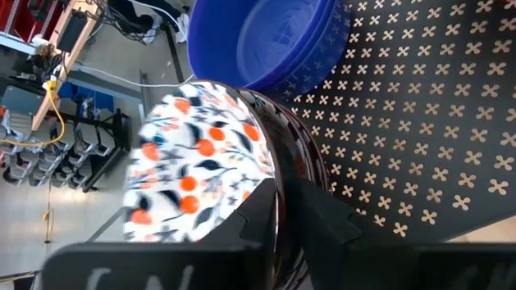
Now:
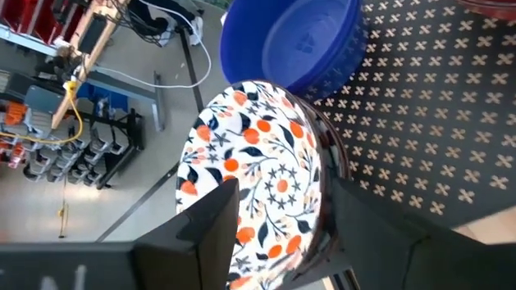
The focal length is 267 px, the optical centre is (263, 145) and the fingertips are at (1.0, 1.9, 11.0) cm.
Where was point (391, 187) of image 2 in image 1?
[378, 193]
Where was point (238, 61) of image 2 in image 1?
[209, 57]
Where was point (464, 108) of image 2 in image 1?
[457, 103]
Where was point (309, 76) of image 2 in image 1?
[281, 70]
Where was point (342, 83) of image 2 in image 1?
[323, 77]
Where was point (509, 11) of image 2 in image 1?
out of view
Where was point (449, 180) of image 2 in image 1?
[442, 185]
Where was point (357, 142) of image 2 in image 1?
[339, 142]
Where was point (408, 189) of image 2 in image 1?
[396, 195]
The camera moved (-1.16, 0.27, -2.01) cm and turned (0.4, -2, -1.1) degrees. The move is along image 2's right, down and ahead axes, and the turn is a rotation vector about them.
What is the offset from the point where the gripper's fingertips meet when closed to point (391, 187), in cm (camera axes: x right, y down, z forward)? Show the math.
Same point in image 1: (378, 193)
Lens distortion: small
Without the rotation = (378, 193) rotated by (-0.4, 2, 1.1) degrees = (388, 198)
Parallax in y = 198 - 187 = 11 px
Pixels from centre = 198 - 145 = 53 px
Depth = (focal length * move down - pixels from centre * move ahead) / parallax = (267 * 0.27 - 53 * (-2.01)) / 11 = (72.09 - (-106.53)) / 11 = 178.62 / 11 = 16.2 cm
Right of the camera = (x - centre x) * depth / focal length = (391 - 263) * 16.2 / 267 = 7.8 cm
Down from the camera = (y - centre y) * depth / focal length = (187 - 145) * 16.2 / 267 = 2.5 cm
Offset = (right, down, depth) - fingertips = (7.8, 2.5, 16.2) - (1.0, 1.9, 11.0) = (6.8, 0.6, 5.2) cm
Between the fingers? no
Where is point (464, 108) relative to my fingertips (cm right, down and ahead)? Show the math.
Same point in image 1: (457, 103)
Lens distortion: small
Without the rotation = (457, 103) rotated by (-0.4, 2, 1.1) degrees = (472, 108)
Parallax in x = 472 - 464 = 8 px, too small to triangulate
Estimated depth: about 14.7 cm
Right of the camera = (x - centre x) * depth / focal length = (464 - 263) * 14.7 / 267 = 11.1 cm
Down from the camera = (y - centre y) * depth / focal length = (108 - 145) * 14.7 / 267 = -2.0 cm
Offset = (right, down, depth) - fingertips = (11.1, -2.0, 14.7) - (1.0, 1.9, 11.0) = (10.1, -3.9, 3.7) cm
Between the fingers? no
